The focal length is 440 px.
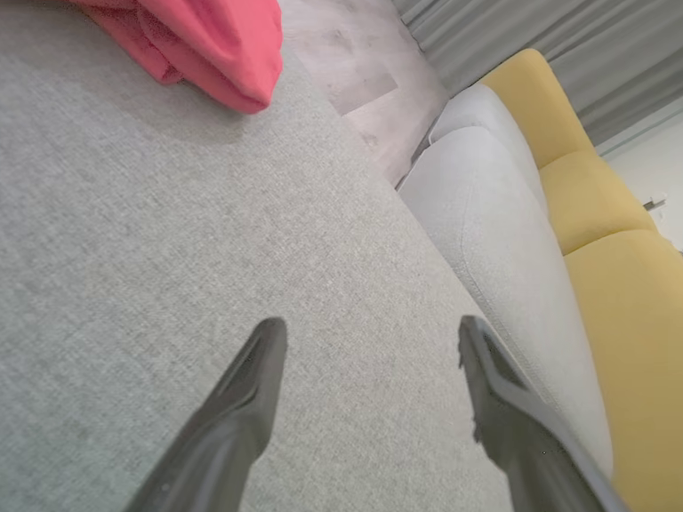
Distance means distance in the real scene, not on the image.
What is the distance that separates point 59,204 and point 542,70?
2.848 meters

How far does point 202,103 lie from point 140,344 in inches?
5.25

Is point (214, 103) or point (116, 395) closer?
point (116, 395)

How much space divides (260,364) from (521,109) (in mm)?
2815

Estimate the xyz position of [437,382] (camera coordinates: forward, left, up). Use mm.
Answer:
(258, -59, -78)

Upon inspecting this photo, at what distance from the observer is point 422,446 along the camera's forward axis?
0.215 m

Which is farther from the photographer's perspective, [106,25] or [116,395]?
[106,25]

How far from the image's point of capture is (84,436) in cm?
11.7

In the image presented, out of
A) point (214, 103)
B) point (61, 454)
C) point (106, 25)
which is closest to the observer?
point (61, 454)

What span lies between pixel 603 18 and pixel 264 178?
12.014 ft

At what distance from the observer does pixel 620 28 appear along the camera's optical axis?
296.4 cm

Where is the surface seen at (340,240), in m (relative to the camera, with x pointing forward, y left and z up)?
(0.256, 0.000, 0.009)

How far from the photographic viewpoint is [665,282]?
3.679 feet

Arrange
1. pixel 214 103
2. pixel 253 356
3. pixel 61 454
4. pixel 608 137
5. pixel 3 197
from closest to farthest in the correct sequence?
pixel 253 356 < pixel 61 454 < pixel 3 197 < pixel 214 103 < pixel 608 137

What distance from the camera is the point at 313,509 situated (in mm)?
154

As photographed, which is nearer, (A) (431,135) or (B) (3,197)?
(B) (3,197)

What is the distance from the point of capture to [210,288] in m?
0.169

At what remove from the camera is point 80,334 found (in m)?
0.129

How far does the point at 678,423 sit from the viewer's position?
0.758 metres

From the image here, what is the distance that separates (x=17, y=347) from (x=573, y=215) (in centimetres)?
197.9

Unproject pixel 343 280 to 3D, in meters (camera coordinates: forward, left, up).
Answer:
(0.237, -0.002, -0.014)

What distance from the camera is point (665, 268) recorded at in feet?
3.884

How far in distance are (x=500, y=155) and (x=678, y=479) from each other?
0.909m
